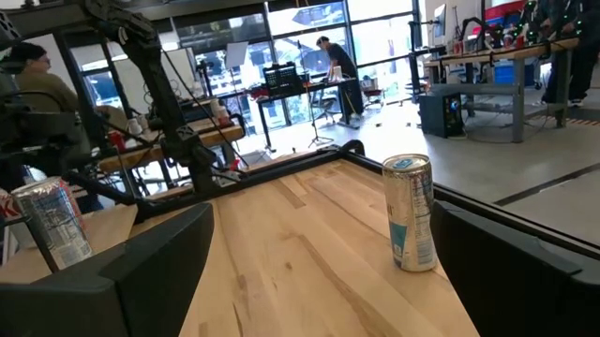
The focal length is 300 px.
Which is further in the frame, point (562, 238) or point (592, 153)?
point (592, 153)

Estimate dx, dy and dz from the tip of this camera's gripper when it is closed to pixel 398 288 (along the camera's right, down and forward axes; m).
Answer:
(0.103, 0.118, 0.238)

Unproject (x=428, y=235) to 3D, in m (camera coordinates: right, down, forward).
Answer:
(0.148, 0.075, 0.346)

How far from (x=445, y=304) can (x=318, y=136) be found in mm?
3643

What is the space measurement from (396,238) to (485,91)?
3.138 meters

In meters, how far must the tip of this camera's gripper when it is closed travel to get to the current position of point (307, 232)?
0.407

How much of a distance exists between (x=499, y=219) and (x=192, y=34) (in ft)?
14.267

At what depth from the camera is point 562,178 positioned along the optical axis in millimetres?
2100

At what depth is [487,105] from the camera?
3.441 metres

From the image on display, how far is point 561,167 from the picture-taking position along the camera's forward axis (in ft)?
7.446

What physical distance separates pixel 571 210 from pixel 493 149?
120.6cm

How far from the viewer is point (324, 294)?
0.363m

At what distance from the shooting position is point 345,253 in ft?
1.412

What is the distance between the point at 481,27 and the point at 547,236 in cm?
336.7

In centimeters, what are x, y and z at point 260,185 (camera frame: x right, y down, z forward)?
(-9.9, 4.0, 77.0)

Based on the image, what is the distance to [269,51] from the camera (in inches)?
166.33

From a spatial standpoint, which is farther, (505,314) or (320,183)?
(320,183)

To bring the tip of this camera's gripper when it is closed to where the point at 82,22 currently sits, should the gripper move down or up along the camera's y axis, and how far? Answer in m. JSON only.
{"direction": "up", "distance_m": 0.276}

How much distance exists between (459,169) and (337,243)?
8.108 feet

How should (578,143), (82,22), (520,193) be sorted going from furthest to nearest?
(578,143), (520,193), (82,22)

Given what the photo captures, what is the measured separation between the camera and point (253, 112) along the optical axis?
4.068 meters

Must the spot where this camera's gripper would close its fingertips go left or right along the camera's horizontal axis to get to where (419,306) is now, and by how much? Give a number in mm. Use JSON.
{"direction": "right", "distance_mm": 115}

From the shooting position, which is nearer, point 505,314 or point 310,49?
point 505,314

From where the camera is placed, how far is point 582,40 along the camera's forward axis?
8.738 ft

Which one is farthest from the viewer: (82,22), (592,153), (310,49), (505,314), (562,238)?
(310,49)

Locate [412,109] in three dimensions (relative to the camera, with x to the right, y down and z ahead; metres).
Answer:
(1.672, -0.898, 4.479)

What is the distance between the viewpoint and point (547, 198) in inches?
75.41
